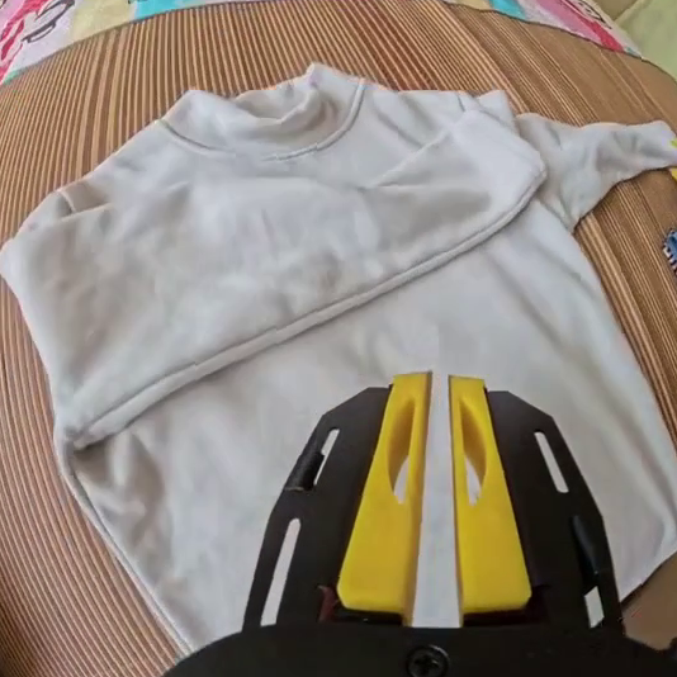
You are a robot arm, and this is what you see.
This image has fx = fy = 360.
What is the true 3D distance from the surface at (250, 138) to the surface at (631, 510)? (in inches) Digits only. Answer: 19.7
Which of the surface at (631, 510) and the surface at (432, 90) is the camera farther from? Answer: surface at (432, 90)
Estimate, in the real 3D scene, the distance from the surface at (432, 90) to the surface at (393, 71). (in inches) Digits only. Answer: 2.0
